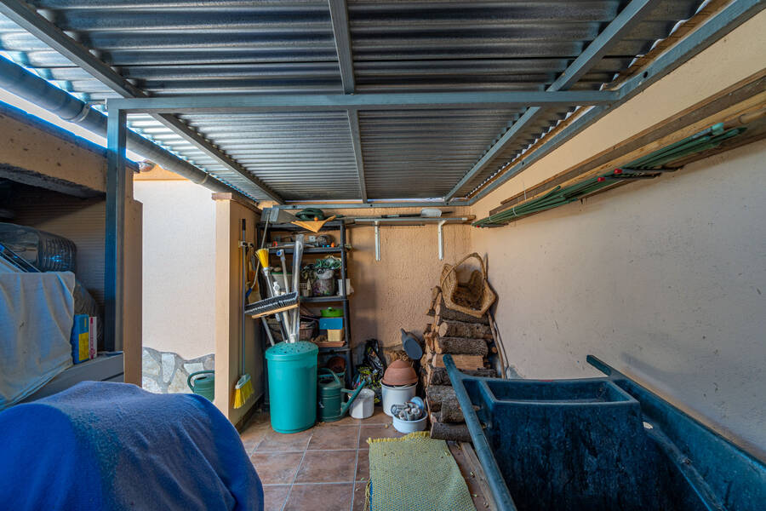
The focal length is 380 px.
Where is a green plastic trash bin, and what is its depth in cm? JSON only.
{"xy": [293, 386], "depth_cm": 265.1}
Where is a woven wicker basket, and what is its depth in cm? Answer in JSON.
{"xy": [468, 290], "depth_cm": 308.1}
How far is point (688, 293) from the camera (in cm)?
131.9
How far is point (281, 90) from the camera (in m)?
1.57
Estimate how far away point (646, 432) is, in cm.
126.8
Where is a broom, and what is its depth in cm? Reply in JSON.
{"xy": [244, 378], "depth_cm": 274.5}
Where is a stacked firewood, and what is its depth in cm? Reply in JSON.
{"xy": [465, 358], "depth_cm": 269.9}
